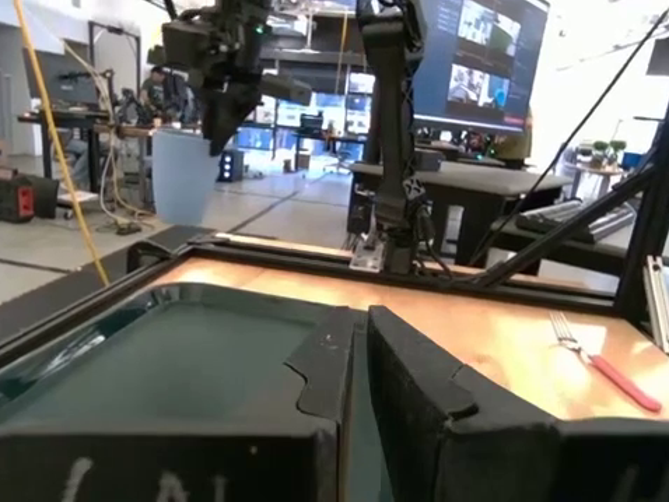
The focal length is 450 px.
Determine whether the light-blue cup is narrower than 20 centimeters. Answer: Yes
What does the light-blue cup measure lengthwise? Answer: About 10.5 centimeters
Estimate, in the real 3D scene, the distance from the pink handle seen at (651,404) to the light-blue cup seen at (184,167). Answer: About 55.4 centimeters
